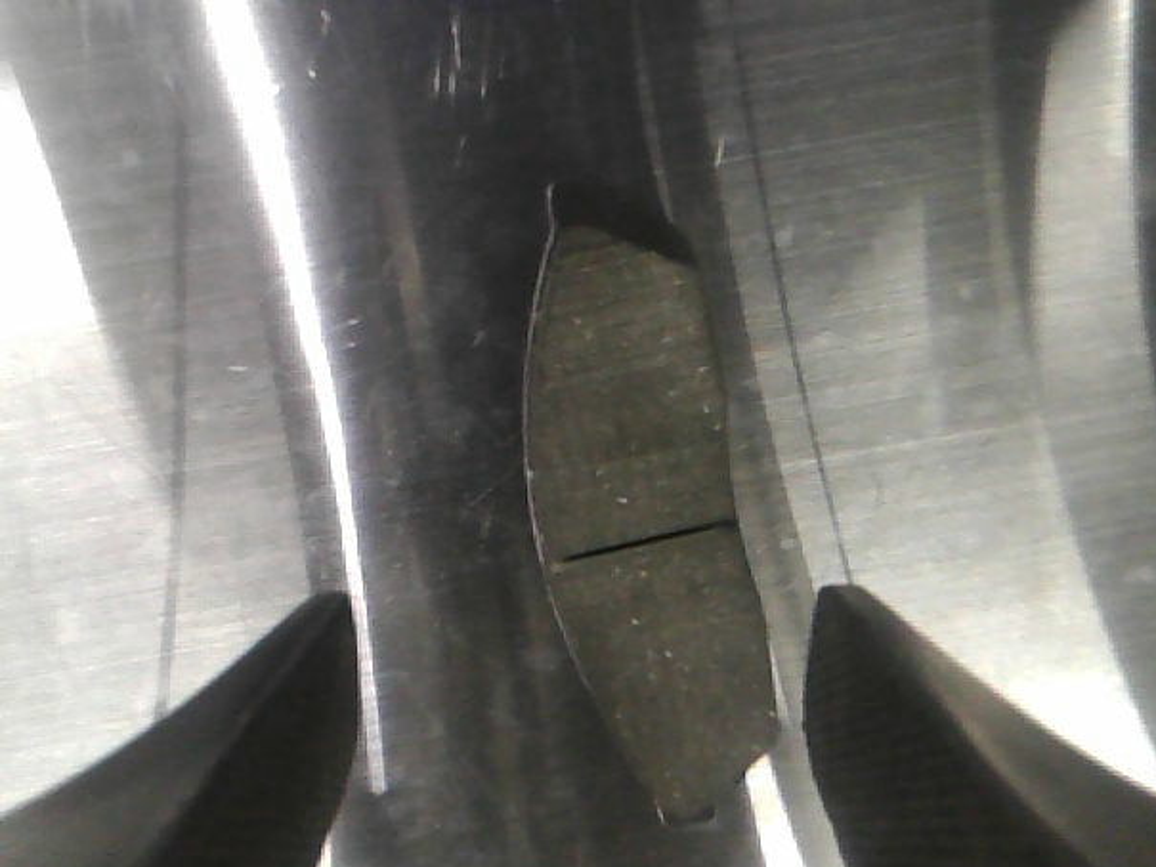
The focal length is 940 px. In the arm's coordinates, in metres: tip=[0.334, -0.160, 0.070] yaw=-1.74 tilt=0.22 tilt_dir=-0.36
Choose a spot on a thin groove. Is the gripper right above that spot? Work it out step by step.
Thin groove: pixel (740, 67)
Where the gripper would land: (572, 540)
Offset right in the picture ≈ 0.029 m
Offset up in the picture ≈ 0.084 m
Picture right, in the arm's axes = (cos(yaw), sin(yaw)) = (cos(-1.74), sin(-1.74)) = (-0.168, -0.986)
Picture up, in the arm's axes = (-sin(yaw), cos(yaw)) = (0.986, -0.168)
Move = offset right * picture right + offset up * picture up = 0.029 * (-0.168, -0.986) + 0.084 * (0.986, -0.168) = (0.078, -0.043) m
New position = tip + move = (0.334, -0.160) + (0.078, -0.043) = (0.412, -0.203) m
Length of the move = sqrt(0.078^2 + (-0.043)^2) = 0.089 m
Lined up (within 0.02 m)? 0.089 >= 0.02, so no
